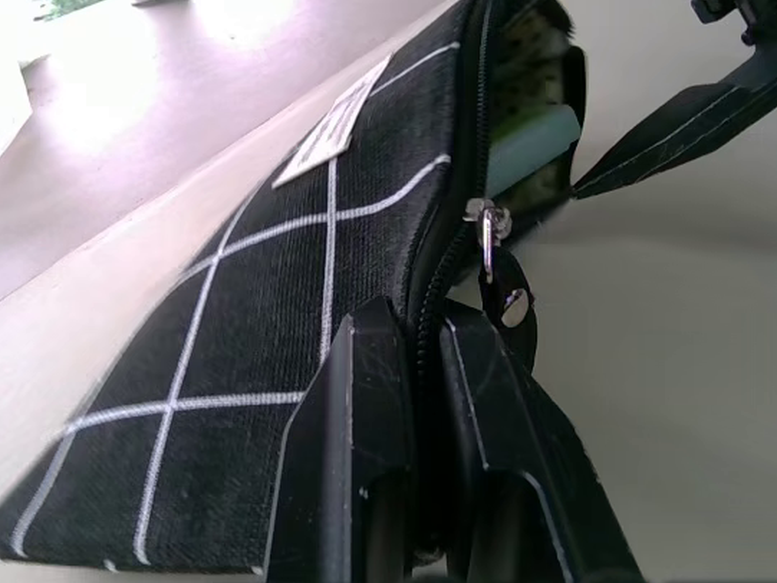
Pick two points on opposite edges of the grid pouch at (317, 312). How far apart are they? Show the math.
Actual size ≈ 17.5 cm
Endpoints: (91, 566), (569, 29)
Size in pixels = √((569 − 91)² + (566 − 29)²) = 719 px
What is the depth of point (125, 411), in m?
0.13
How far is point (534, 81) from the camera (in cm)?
15.3
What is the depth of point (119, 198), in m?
0.24
